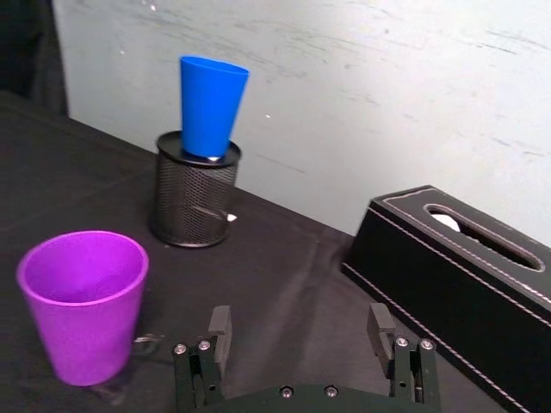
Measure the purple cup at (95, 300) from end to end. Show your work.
Real size ≈ 9.2 cm
Edges: (68, 233), (122, 366)
Size in the image = √((122 - 68)² + (366 - 233)²) = 144 px
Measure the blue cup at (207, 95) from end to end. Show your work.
Real size ≈ 9.5 cm
Edges: (195, 154), (215, 60)
Size in the image = √((215 - 195)² + (154 - 60)²) = 96 px
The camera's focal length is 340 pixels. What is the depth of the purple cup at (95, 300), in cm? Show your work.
Depth = focal length · real size / size in the image = 340 · 9.2 / 144 = 21.7 cm
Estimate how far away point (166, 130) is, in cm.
84.8
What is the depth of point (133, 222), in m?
0.365
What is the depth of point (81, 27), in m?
0.839
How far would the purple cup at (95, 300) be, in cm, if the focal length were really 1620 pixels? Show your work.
Depth = focal length · real size / size in the image = 1620 · 9.2 / 144 = 103.5 cm
